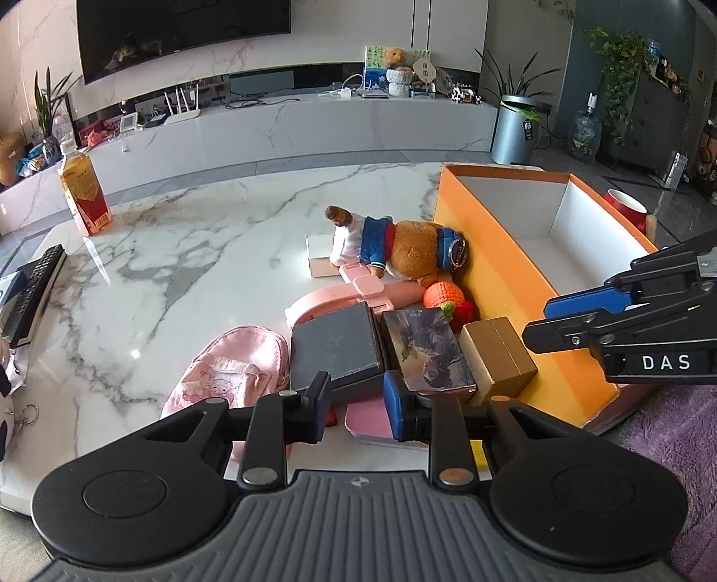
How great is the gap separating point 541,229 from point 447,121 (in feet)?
5.063

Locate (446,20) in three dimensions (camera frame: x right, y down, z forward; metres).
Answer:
(0.505, -1.637, 1.403)

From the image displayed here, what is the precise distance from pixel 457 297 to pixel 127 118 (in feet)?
6.750

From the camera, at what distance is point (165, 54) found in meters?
1.169

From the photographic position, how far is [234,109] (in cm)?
140.8

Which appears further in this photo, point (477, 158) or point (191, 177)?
point (477, 158)

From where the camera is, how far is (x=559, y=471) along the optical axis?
0.054 m

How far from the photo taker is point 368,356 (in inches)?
9.34

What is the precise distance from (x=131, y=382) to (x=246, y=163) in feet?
5.236

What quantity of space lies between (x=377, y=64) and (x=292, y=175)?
1.488 metres

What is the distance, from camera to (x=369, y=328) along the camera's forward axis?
0.257 meters

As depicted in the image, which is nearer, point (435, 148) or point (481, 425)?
point (481, 425)

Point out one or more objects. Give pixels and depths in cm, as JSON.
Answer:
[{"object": "orange box", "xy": [507, 269], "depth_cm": 25.9}]

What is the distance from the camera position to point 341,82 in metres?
1.665

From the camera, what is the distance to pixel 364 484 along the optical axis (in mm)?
57

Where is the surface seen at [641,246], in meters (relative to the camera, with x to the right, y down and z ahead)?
(0.332, -0.062, 0.286)

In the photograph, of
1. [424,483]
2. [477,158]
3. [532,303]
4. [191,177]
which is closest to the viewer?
[424,483]

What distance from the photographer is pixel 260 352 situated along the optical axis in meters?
0.270
